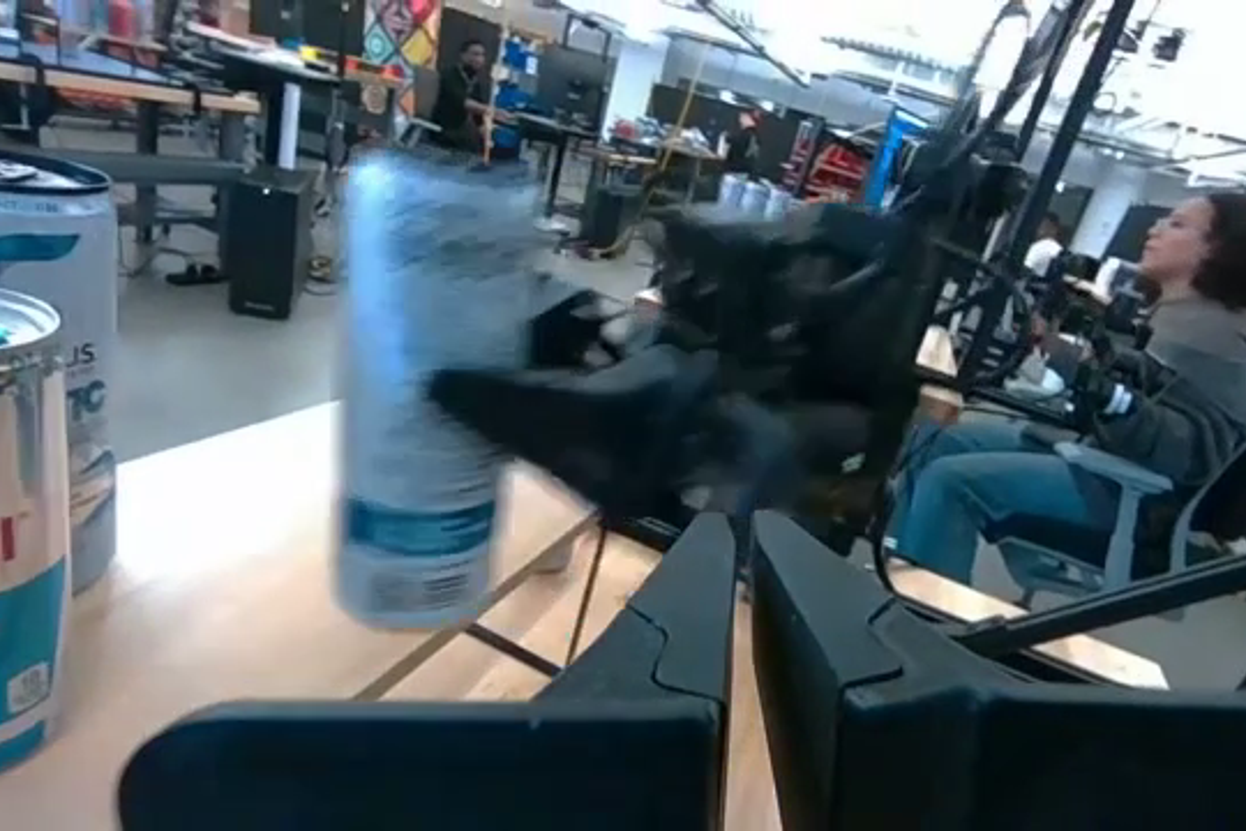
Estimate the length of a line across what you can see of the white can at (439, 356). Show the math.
True size ~ 16.0 cm
Edges: (433, 623), (445, 157)
Apparent size = sqrt((445 - 433)**2 + (623 - 157)**2) = 466 px
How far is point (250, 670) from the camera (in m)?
0.280
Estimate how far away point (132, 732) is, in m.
0.243
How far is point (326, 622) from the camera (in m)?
0.314
